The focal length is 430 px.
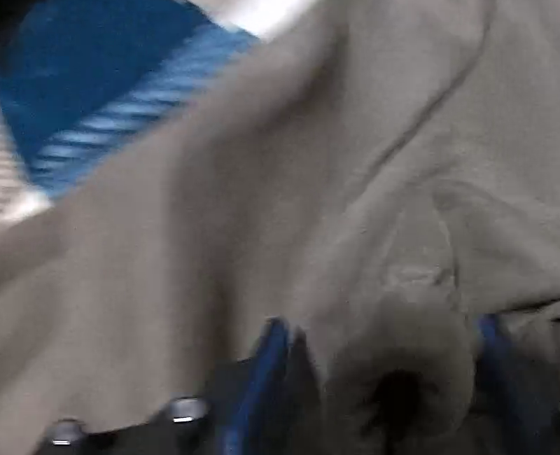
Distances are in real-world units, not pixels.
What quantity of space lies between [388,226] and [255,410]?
0.235 ft

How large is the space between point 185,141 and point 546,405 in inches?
5.26

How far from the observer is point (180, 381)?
4.91 inches

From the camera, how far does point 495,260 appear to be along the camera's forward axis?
0.377ft

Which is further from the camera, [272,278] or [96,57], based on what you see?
[96,57]

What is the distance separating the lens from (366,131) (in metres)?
0.143

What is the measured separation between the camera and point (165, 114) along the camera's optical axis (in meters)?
0.200

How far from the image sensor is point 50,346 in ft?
0.482

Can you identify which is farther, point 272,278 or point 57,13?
point 57,13

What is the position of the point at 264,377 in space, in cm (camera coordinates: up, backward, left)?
(-3.2, -8.8, 0.4)

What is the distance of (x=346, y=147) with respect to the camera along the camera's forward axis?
144 mm

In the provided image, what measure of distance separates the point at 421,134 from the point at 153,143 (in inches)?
3.84

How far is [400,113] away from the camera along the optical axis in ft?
0.463

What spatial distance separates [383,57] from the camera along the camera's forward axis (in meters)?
0.150

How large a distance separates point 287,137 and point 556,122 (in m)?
0.098

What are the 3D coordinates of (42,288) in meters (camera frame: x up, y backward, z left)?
(-0.024, -0.155, 0.099)

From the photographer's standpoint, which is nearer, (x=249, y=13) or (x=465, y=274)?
(x=465, y=274)
